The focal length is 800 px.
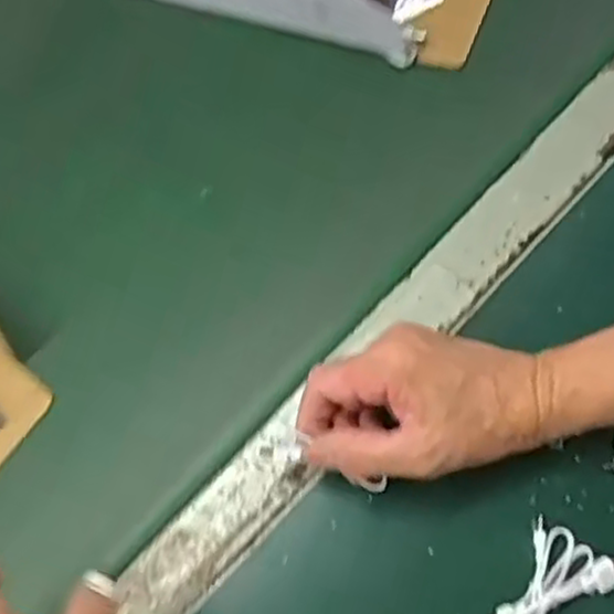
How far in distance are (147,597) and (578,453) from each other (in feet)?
0.766

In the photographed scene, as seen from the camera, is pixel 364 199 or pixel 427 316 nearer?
pixel 427 316

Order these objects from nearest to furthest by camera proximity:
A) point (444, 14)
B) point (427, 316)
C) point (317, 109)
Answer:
1. point (427, 316)
2. point (444, 14)
3. point (317, 109)

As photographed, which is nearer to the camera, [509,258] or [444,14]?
[509,258]

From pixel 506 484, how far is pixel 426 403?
0.076 meters

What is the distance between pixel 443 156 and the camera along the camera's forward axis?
1.904 feet

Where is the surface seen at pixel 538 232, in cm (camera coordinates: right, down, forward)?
(13.1, -4.0, 46.0)

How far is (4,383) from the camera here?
1.512 feet

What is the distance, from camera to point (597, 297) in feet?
1.432

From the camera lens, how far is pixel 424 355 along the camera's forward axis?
370mm

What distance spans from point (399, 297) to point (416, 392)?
0.102m

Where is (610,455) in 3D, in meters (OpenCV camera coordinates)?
(0.154, 0.076, 0.396)

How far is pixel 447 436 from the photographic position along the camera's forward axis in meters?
0.362

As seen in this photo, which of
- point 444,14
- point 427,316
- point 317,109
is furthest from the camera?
point 317,109

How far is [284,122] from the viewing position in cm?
58.9

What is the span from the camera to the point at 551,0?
68.5 centimetres

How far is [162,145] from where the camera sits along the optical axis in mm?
608

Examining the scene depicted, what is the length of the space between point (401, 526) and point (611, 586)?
0.105 m

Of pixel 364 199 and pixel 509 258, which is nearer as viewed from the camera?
pixel 509 258

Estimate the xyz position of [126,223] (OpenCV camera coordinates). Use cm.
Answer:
(-13.3, -5.8, 61.4)

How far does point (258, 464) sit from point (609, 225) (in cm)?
23.3

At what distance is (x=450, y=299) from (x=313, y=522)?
0.146m

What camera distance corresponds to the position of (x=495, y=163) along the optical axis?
0.568 m
